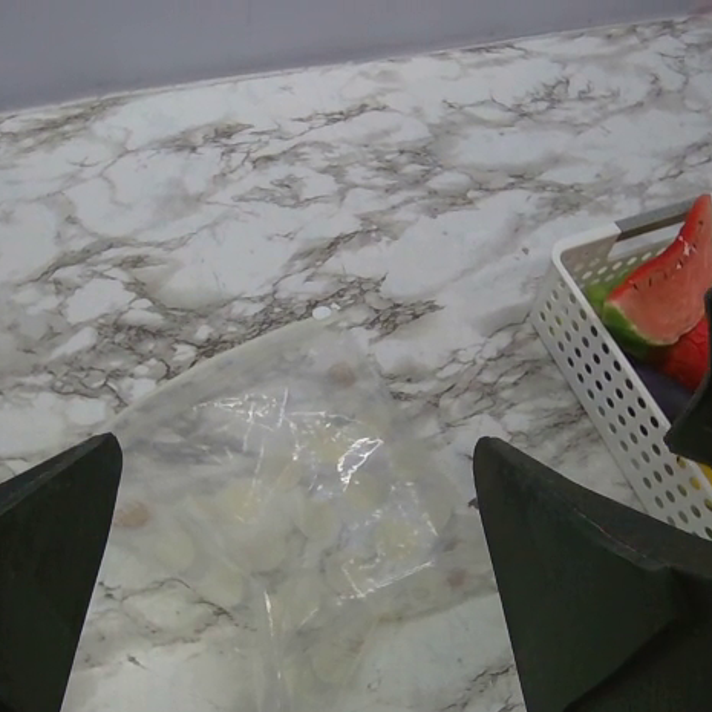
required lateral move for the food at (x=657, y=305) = right
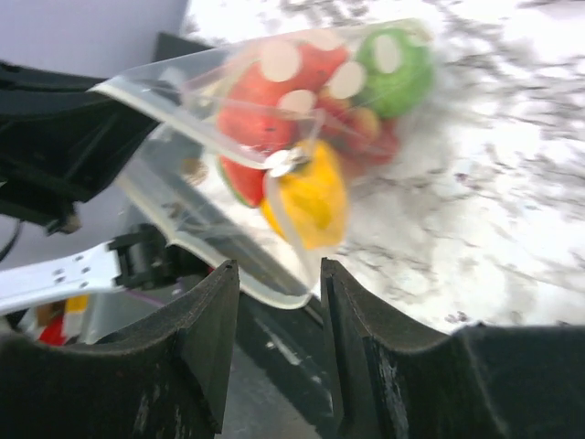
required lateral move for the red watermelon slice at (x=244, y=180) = left
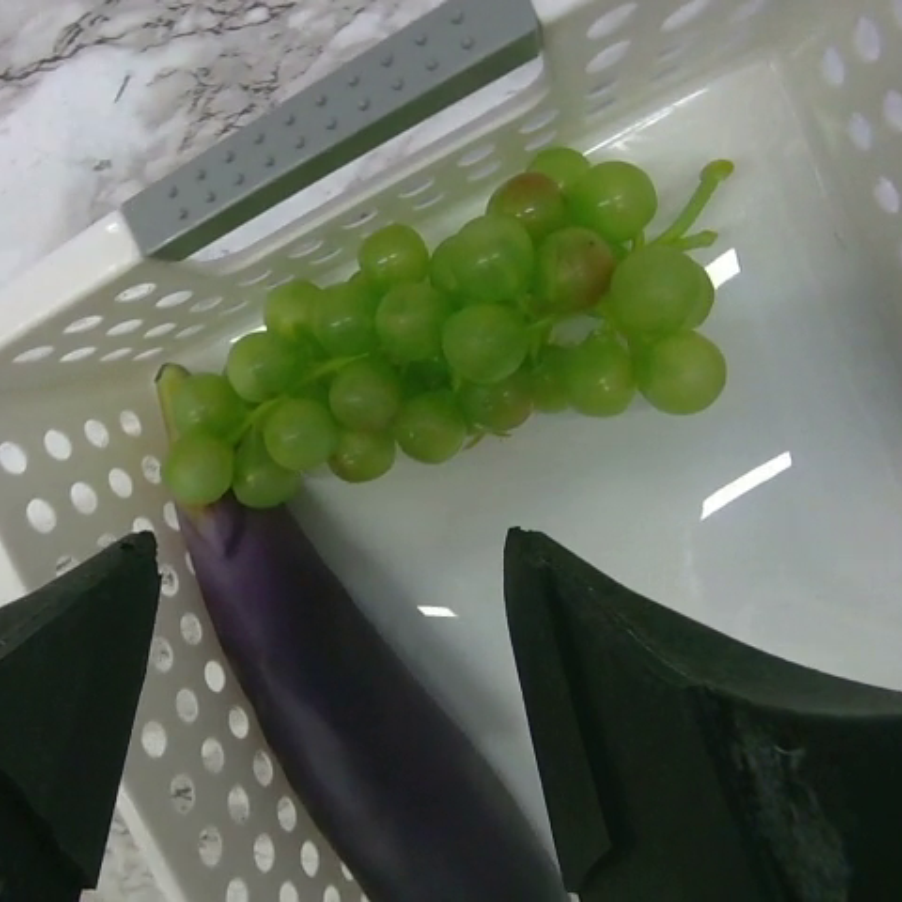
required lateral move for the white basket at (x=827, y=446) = right
